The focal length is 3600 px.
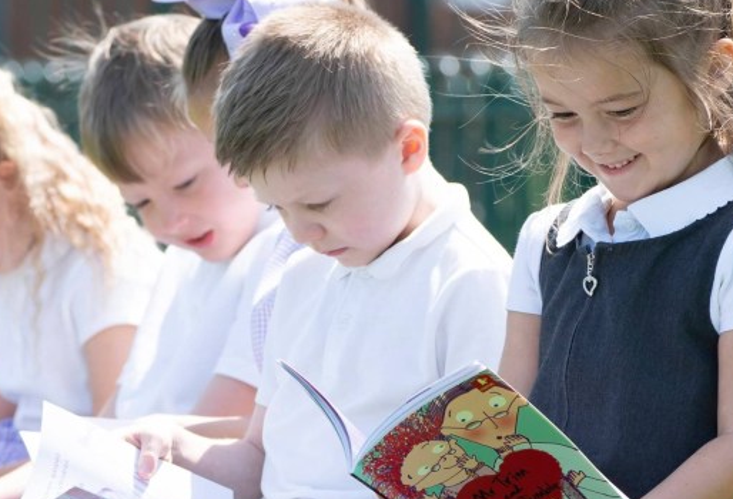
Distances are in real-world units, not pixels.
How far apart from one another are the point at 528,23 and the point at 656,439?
1.83ft

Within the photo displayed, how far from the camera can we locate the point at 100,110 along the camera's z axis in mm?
6103

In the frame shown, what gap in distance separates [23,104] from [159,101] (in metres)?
0.87

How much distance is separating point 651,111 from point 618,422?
0.40 meters

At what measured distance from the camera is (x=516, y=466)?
13.6ft

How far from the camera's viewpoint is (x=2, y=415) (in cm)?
699

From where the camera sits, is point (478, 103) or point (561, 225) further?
point (478, 103)

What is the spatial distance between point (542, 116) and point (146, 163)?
130cm

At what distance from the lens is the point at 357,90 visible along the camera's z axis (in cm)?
499

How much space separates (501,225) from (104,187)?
4897 mm

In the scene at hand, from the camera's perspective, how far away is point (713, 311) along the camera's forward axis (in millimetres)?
4451

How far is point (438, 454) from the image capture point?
414 cm

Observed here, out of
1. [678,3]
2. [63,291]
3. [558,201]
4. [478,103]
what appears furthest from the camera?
[478,103]

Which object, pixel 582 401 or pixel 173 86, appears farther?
pixel 173 86

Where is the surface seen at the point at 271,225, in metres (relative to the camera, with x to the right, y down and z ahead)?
(-0.17, -0.04, 6.27)

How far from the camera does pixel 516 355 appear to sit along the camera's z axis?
195 inches

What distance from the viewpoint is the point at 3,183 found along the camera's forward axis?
6720 millimetres

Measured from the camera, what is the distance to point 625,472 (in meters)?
4.59

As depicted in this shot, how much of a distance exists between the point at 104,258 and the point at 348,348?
146 centimetres

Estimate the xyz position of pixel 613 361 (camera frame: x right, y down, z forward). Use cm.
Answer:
(32, 14, 462)

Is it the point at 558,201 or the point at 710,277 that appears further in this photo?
the point at 558,201

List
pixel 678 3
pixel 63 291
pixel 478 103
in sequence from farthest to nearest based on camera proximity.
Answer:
pixel 478 103
pixel 63 291
pixel 678 3

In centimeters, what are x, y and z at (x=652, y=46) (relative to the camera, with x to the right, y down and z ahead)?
(35, -25, 447)
